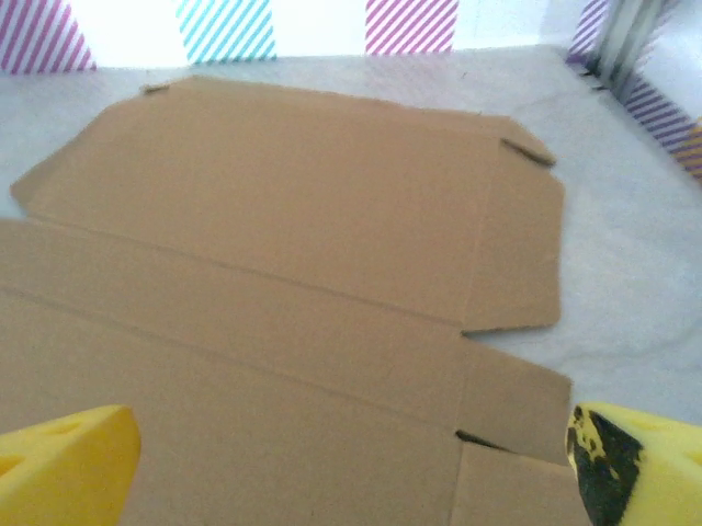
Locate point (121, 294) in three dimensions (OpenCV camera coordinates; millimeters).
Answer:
(-122, 16, 233)

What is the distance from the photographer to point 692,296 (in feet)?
0.747

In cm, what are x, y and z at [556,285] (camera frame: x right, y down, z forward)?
(11.5, 1.1, 23.3)

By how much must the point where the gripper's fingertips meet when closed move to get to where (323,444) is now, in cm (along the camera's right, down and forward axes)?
(-1.1, 4.0, 8.7)

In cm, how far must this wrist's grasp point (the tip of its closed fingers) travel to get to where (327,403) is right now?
10.3

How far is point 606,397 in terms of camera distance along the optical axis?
192 mm

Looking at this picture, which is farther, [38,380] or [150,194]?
[150,194]

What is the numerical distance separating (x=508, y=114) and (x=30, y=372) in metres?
0.363

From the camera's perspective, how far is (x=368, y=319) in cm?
22.1

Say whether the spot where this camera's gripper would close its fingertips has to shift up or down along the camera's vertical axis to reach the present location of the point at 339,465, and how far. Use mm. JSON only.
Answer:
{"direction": "down", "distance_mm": 46}

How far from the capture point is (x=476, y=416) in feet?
0.612

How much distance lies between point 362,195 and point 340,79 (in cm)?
16.5

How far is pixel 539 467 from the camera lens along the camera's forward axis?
6.79 inches

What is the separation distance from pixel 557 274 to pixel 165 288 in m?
0.217

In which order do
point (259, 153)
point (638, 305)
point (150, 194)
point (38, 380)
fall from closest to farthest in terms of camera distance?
1. point (38, 380)
2. point (638, 305)
3. point (150, 194)
4. point (259, 153)

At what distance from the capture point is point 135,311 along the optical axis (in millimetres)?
225

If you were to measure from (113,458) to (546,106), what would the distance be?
0.388 m

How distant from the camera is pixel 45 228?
26.8 cm

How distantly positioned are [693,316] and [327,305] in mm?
189

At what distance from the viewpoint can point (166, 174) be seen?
0.994 ft

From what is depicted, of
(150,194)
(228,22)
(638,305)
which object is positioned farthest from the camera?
(228,22)

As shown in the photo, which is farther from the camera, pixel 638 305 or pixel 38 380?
pixel 638 305

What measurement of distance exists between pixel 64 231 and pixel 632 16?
0.509 metres

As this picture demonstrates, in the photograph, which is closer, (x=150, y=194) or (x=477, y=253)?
(x=477, y=253)

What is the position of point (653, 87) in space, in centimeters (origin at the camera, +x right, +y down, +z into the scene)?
(29.3, -16.9, 40.7)

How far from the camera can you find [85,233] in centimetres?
26.5

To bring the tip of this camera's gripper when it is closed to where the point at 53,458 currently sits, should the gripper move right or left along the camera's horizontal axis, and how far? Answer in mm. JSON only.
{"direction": "left", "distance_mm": 49}
